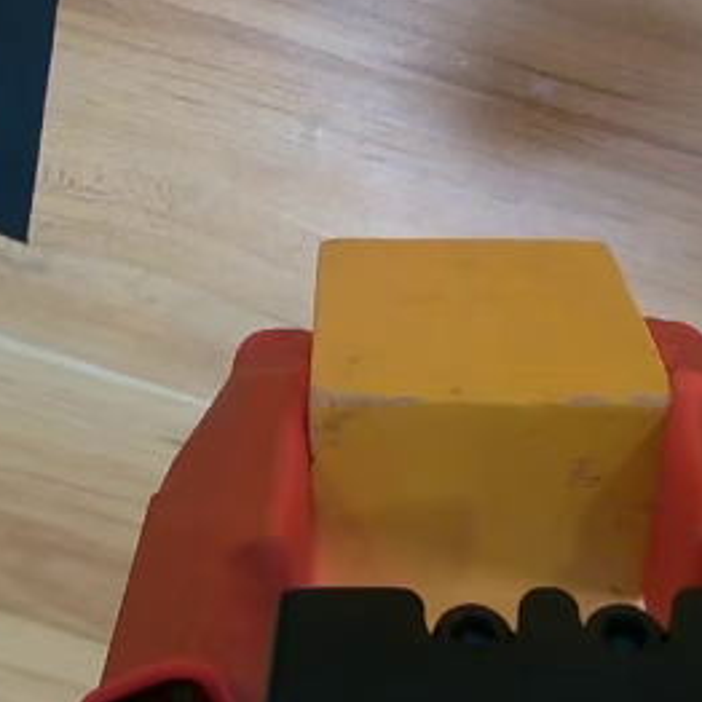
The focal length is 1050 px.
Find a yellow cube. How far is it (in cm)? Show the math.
Pixel: (486, 371)
Endpoints: (312, 430), (660, 430)
Apparent span = 660 − 312 = 348 px
Physical span ≈ 4.1 cm
Depth = focal length × physical span / apparent span = 1050 × 4.1 / 348 = 12.4 cm
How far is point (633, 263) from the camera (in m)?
0.23
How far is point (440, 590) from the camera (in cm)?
13.5
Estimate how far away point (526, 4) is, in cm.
21.2
